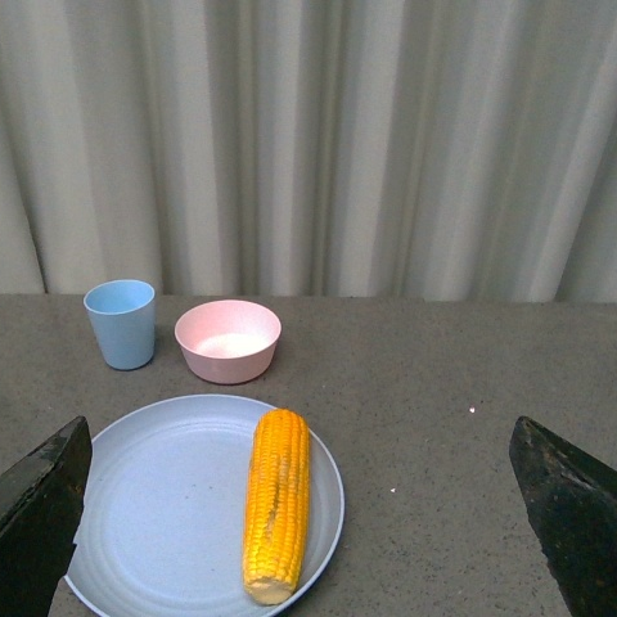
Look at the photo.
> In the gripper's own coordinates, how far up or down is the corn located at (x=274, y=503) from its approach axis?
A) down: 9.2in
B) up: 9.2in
A) down: 9.2in
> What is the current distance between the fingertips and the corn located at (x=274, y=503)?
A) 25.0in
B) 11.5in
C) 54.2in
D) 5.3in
B) 11.5in
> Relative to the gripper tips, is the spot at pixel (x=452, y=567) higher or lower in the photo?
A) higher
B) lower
B) lower
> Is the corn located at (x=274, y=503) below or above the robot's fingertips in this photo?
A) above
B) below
B) below
